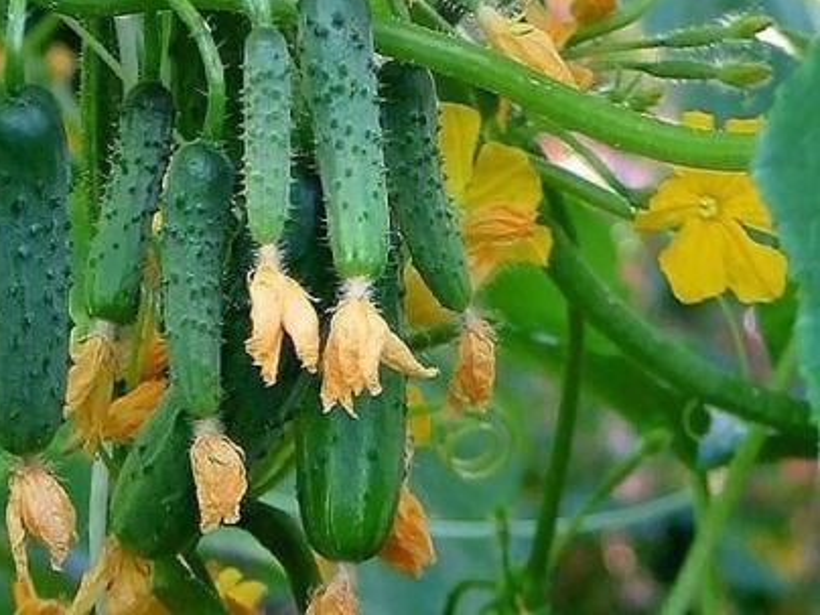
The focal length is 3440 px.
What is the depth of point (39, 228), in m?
0.827
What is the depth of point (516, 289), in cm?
130.0
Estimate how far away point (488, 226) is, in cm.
95.2
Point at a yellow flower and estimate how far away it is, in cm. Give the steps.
Position in the image: (715, 232)
Edge pixels: (685, 116), (741, 301)
Size in the image = sqrt((741 - 685)**2 + (301 - 116)**2) = 193 px
Physical size ~ 5.7 cm
Depth = focal length * physical size / size in the image = 3440 * 5.7 / 193 = 101.6 cm
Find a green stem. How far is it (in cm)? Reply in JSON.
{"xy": [437, 59], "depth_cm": 82.3}
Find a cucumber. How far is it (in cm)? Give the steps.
Position in the image: (21, 264)
Edge pixels: (21, 90), (25, 451)
Size in the image = sqrt((25 - 21)**2 + (451 - 90)**2) = 361 px
Physical size ~ 8.7 cm
Depth = focal length * physical size / size in the image = 3440 * 8.7 / 361 = 82.9 cm
